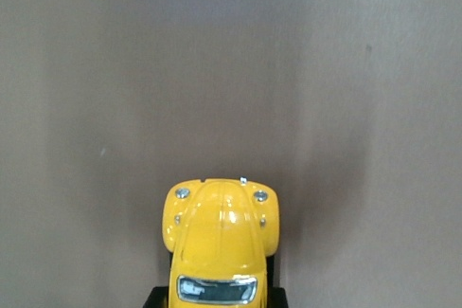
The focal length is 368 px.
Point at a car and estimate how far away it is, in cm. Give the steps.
Pixel: (217, 287)
Edge pixels: (169, 289), (266, 289)
Size in pixels = 266 - 169 = 97 px
Physical size ~ 3.6 cm
Distance from the camera = focal length * physical size / size in pixels = 368 * 3.6 / 97 = 13.7 cm
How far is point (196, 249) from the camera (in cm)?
13.4
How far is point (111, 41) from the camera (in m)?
0.16
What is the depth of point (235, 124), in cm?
15.7
